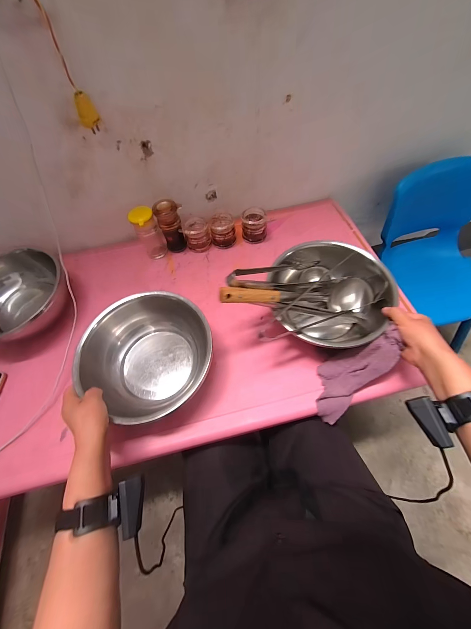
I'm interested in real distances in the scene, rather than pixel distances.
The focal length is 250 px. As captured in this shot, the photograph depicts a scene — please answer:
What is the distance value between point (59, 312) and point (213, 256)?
1.335 feet

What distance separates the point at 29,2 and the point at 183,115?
0.252 metres

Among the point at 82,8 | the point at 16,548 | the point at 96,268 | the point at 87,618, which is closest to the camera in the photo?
the point at 87,618

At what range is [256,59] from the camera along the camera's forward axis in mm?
472

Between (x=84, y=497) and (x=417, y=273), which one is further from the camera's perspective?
(x=417, y=273)

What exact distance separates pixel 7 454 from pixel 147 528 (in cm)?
55.1

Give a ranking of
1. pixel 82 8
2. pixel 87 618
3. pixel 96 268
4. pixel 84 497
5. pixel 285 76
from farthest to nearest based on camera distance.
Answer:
pixel 96 268, pixel 285 76, pixel 82 8, pixel 84 497, pixel 87 618

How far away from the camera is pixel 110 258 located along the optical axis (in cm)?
73.5

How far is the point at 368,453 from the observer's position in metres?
0.888

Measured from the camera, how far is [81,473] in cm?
35.5

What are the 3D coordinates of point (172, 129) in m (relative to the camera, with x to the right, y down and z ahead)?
(-0.136, -0.401, 0.547)

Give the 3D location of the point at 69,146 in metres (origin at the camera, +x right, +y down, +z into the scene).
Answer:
(-0.351, -0.354, 0.533)

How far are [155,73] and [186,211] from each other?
0.300m

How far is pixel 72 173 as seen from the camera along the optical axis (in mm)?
574

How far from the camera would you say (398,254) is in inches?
38.90

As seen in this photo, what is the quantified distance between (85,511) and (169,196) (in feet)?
2.199

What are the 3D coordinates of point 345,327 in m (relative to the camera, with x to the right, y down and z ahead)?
(0.249, 0.030, 0.569)

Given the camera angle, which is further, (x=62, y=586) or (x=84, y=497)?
(x=84, y=497)

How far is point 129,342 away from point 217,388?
0.720 feet

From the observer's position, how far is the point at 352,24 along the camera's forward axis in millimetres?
475

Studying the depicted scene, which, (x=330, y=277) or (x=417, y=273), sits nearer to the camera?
(x=330, y=277)

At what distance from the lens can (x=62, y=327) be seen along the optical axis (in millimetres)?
628

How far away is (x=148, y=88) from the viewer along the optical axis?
1.605 ft
